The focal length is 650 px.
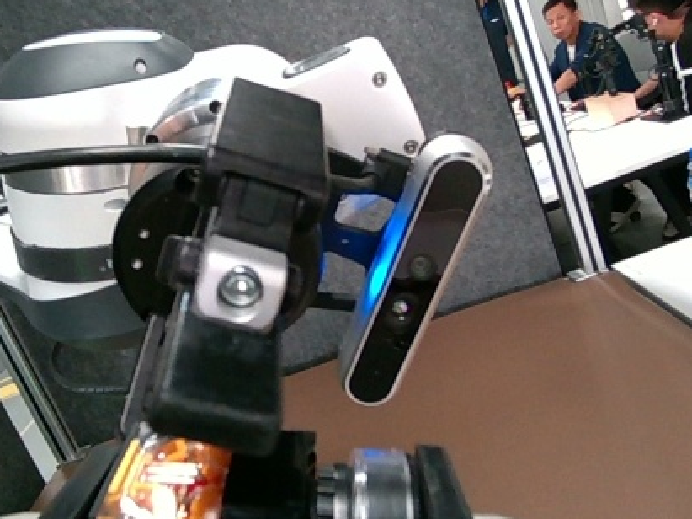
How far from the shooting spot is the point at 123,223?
0.740 feet

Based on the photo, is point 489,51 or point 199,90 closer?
point 199,90

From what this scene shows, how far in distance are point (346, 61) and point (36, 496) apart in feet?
4.616

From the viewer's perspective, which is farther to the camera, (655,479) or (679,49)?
(679,49)

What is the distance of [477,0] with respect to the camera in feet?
4.064

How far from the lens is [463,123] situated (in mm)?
1298

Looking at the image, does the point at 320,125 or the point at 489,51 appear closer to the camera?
the point at 320,125

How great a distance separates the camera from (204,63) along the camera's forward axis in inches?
11.30

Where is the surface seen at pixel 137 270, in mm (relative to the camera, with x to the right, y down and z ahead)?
(-75, 4, 232)

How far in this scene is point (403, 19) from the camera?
124.4 centimetres

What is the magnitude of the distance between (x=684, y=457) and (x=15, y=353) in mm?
1220

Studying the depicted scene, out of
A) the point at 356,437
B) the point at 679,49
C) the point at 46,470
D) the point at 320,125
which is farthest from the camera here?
the point at 679,49

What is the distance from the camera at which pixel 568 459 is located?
33.00 inches

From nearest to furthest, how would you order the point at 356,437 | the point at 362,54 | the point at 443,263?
the point at 443,263, the point at 362,54, the point at 356,437

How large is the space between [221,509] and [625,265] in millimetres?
1300

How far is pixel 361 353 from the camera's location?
0.230 meters

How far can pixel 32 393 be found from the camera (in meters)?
1.356

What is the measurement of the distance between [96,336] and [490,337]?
991 mm

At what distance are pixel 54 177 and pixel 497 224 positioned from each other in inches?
45.21

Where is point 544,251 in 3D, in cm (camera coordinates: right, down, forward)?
(40.7, -1.6, 135.8)

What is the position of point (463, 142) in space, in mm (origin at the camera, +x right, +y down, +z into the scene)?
(36, -36, 202)

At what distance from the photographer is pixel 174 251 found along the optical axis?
0.451 feet

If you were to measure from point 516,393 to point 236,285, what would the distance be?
94.9 centimetres
